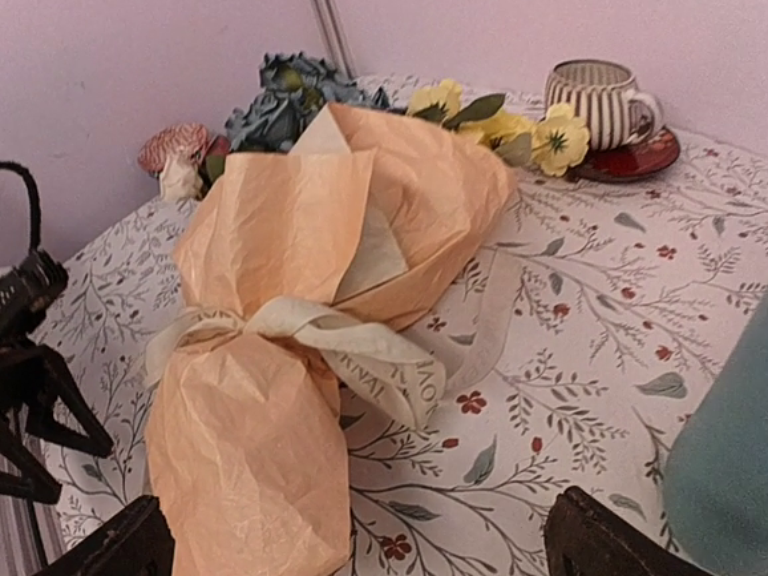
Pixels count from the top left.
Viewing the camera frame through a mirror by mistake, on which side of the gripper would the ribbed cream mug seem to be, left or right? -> left
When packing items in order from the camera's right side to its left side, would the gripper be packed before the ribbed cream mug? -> no
